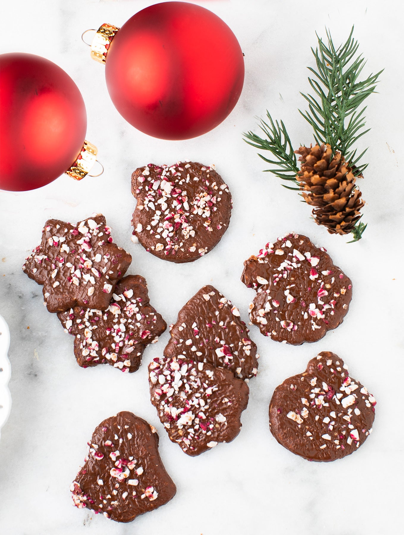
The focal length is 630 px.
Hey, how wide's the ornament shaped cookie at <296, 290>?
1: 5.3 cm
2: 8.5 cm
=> 1
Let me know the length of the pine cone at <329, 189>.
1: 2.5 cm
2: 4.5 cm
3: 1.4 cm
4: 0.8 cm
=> 2
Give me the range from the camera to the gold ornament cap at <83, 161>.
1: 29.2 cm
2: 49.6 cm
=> 1
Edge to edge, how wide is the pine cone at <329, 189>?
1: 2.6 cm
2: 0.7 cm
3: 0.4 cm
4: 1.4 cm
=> 1
